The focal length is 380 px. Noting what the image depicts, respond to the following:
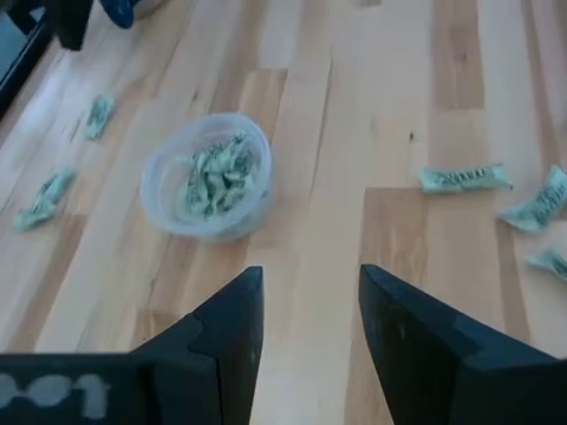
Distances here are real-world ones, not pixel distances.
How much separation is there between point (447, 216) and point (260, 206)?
0.454ft

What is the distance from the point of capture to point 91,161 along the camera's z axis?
0.413 metres

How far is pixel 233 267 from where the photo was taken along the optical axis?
0.991 feet

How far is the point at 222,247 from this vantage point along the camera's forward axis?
0.313 m

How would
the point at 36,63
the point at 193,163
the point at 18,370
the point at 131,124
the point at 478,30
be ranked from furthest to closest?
the point at 36,63, the point at 131,124, the point at 478,30, the point at 193,163, the point at 18,370

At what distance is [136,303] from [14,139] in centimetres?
32.0

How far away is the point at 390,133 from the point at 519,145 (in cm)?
9.5

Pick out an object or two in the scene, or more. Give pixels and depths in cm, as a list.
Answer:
- cup (207,175): 28.9 cm

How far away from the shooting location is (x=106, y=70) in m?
0.492

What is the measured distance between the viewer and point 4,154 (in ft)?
1.534

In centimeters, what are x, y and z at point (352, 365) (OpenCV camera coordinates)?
(4.4, 9.8, 24.4)

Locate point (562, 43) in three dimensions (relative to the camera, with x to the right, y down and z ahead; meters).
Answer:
(0.231, -0.140, 0.317)

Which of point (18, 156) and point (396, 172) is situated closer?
point (396, 172)

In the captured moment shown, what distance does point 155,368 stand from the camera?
36mm

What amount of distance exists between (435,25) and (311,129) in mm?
160

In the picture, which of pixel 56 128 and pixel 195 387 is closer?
pixel 195 387

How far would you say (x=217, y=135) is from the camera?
0.315 metres

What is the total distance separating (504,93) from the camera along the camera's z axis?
309mm
